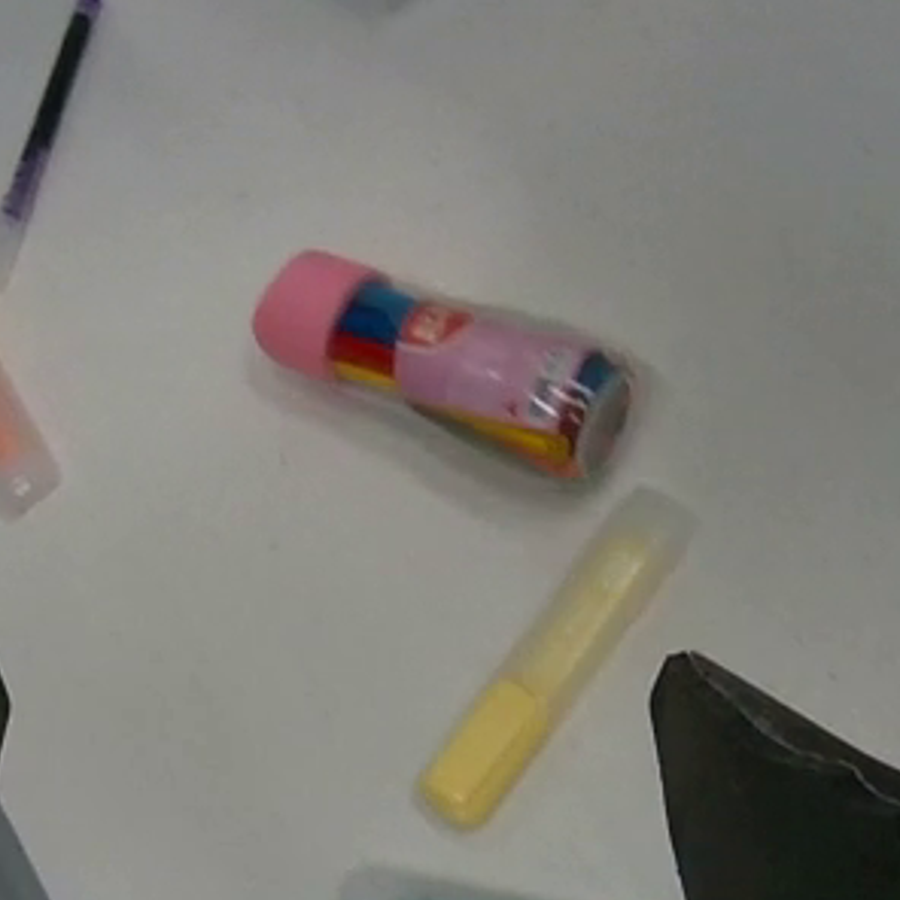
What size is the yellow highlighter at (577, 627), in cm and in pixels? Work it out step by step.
True span ≈ 11.9 cm
Opposite edges: (442, 813), (672, 499)
Span in the image = sqrt((672 - 442)^2 + (813 - 499)^2) = 389 px
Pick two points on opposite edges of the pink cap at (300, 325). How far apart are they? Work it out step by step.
True span ≈ 3.9 cm
Opposite edges: (284, 366), (330, 257)
Span in the image = sqrt((330 - 284)^2 + (366 - 257)^2) = 118 px
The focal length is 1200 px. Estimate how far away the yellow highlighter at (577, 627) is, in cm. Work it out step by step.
Distance from the camera = focal length * true span / span in the image = 1200 * 11.9 / 389 = 36.7 cm
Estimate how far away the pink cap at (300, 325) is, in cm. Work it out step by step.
Distance from the camera = focal length * true span / span in the image = 1200 * 3.9 / 118 = 39.7 cm
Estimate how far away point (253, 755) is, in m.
0.397
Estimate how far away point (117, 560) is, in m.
0.436
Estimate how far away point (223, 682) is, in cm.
40.8
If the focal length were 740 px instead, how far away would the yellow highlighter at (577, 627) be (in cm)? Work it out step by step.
Distance from the camera = focal length * true span / span in the image = 740 * 11.9 / 389 = 22.6 cm
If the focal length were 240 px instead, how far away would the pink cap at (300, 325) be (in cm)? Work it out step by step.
Distance from the camera = focal length * true span / span in the image = 240 * 3.9 / 118 = 7.9 cm
